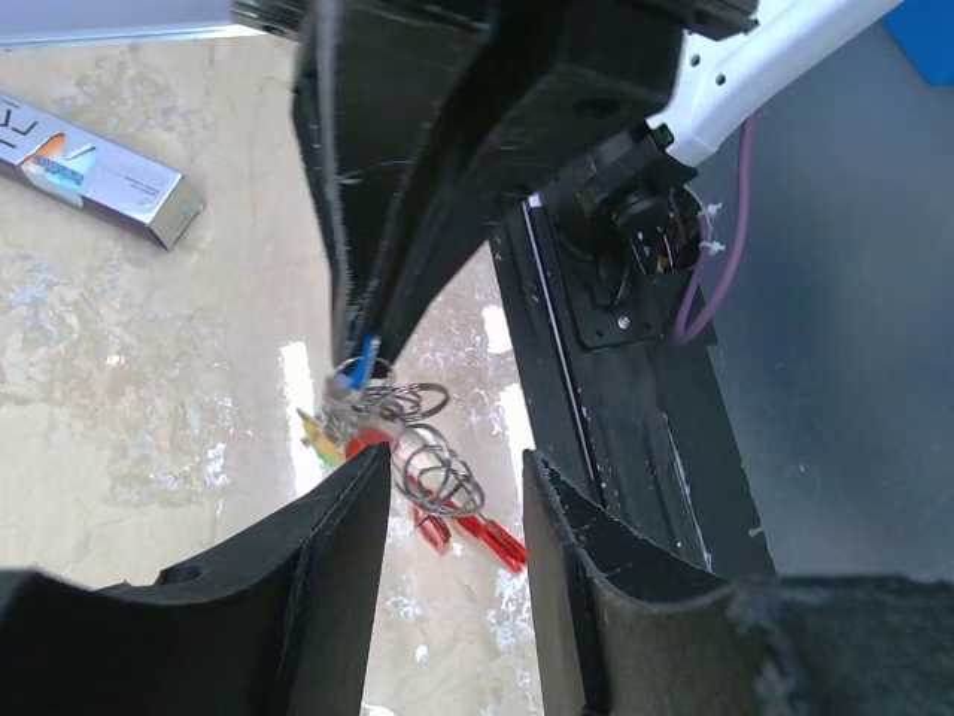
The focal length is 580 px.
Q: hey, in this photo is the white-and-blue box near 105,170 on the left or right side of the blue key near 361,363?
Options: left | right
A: left
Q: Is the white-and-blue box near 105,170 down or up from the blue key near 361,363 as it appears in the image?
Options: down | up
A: up
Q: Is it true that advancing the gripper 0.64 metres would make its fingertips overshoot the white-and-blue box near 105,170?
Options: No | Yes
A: Yes
